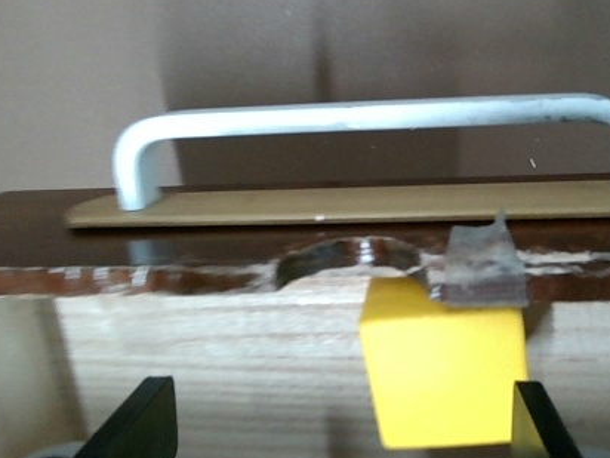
To come in line with the gripper, the block at pixel (441, 362) has to travel across the image to the left.
Increasing the gripper's distance from the handle at pixel (384, 114) requires a lateral move to the left.
Gripper direction (vertical, image) to get closer to the handle at pixel (384, 114): up.
Sliding the handle at pixel (384, 114) over to the block at pixel (441, 362) would move it in the image in this vertical direction: down.
